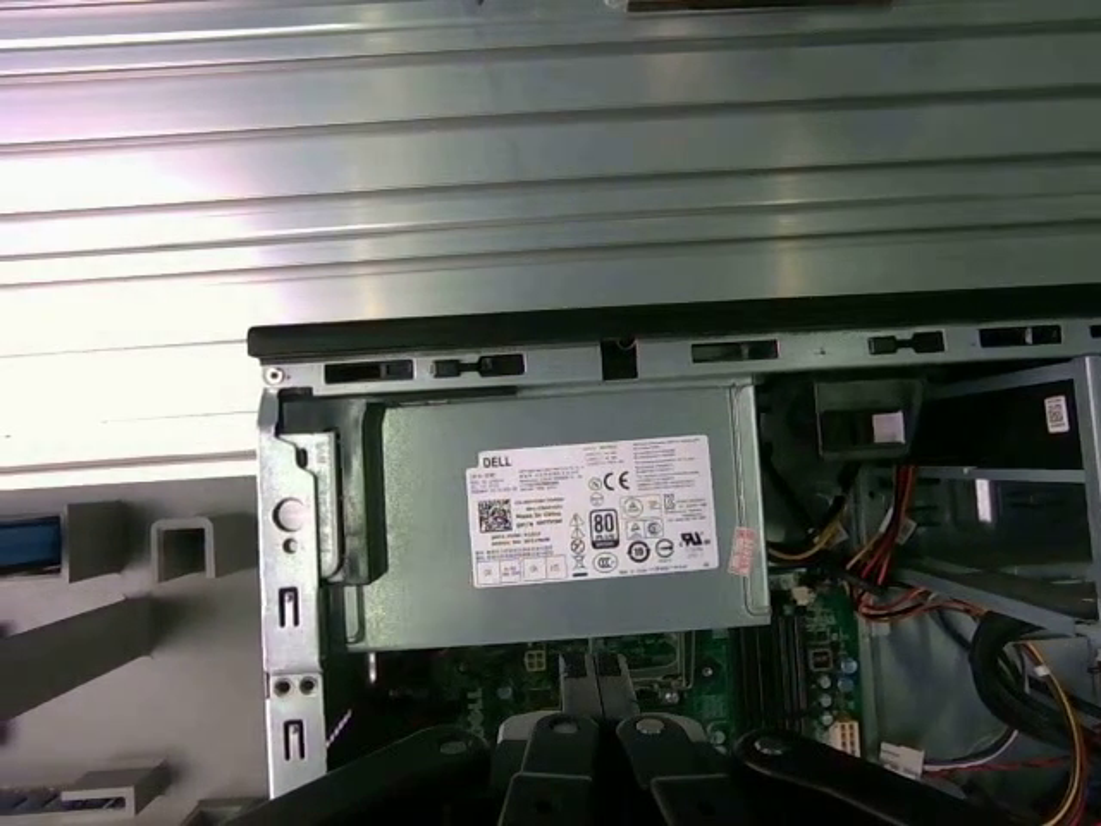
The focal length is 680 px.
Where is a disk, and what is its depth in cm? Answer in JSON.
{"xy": [26, 542], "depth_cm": 30.3}
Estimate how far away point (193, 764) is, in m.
0.354
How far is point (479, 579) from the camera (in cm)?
21.3
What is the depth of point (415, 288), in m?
0.378
